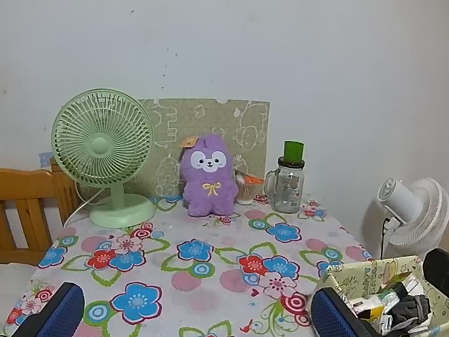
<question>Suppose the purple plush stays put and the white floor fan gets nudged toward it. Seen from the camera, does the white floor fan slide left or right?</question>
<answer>left</answer>
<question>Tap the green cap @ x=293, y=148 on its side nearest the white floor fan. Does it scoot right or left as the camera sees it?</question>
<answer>left</answer>
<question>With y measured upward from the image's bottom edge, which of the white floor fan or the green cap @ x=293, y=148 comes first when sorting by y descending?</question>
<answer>the green cap</answer>
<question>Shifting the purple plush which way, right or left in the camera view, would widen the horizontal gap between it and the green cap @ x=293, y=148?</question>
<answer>left</answer>
